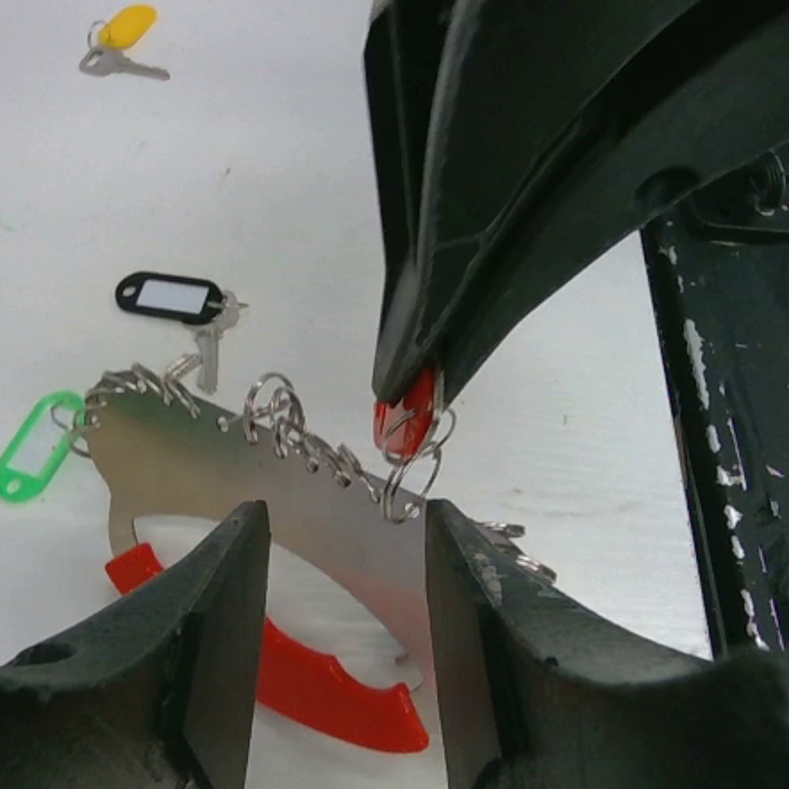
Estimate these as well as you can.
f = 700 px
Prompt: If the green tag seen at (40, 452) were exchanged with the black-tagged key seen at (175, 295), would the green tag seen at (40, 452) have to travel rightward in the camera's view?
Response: yes

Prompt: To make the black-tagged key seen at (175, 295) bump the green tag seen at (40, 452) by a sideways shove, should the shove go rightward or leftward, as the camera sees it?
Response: leftward

